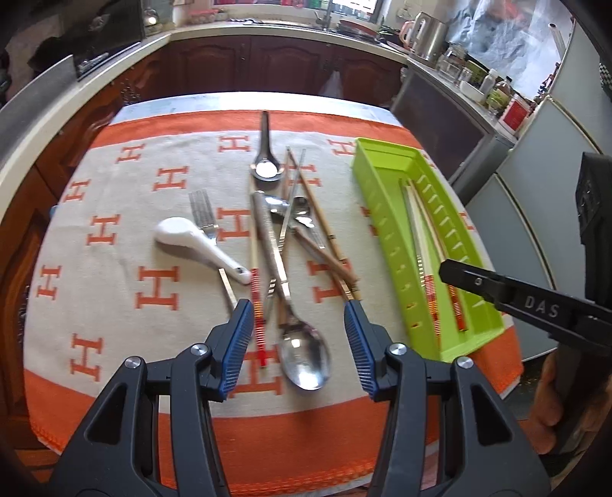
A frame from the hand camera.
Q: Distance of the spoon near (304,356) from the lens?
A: 175 mm
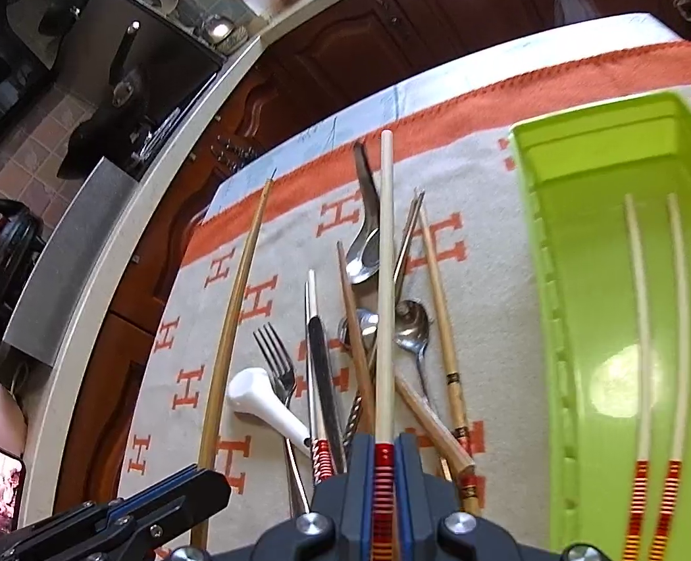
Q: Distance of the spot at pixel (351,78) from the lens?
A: 1008 mm
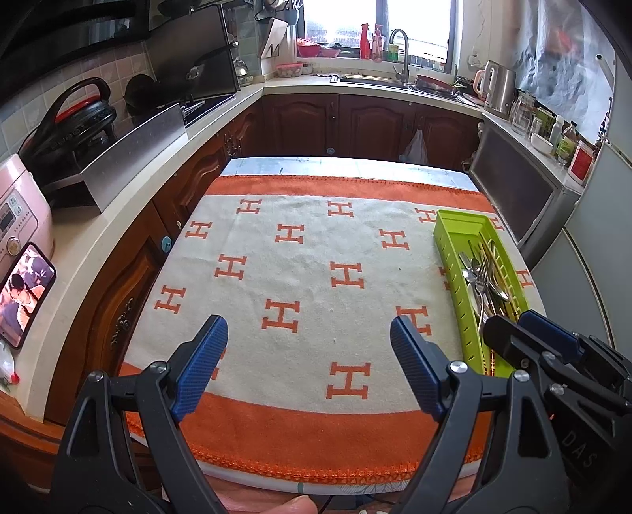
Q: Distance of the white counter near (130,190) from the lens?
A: 361 mm
